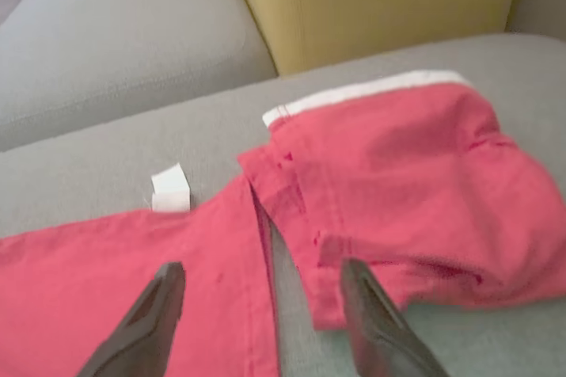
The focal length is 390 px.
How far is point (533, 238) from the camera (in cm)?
18.3
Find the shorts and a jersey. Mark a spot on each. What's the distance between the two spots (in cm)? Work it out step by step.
Shorts: at (430, 186), depth ~ 20.1 cm
Jersey: at (66, 306), depth ~ 23.8 cm
Difference in the image plane ~ 21.7 cm
Depth difference = 23.8 - 20.1 = 3.7 cm
Total distance = sqrt(difference in the image plane**2 + depth difference**2) = sqrt(21.7**2 + 3.7**2) = 22.0 cm
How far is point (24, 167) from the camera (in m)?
0.37
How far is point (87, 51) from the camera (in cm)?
59.7
